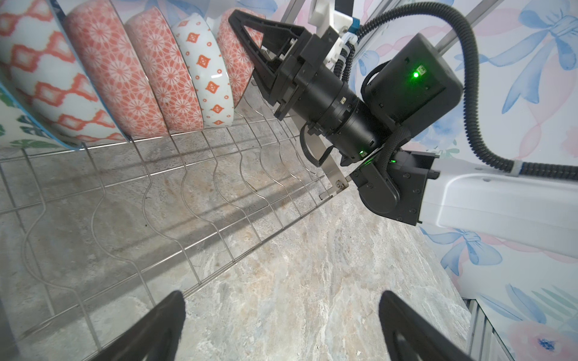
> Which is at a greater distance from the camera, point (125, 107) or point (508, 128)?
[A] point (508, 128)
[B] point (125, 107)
[A] point (508, 128)
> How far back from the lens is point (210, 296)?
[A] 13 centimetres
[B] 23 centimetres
[B] 23 centimetres
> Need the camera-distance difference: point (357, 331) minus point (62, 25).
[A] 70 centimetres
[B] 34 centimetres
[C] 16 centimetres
[C] 16 centimetres
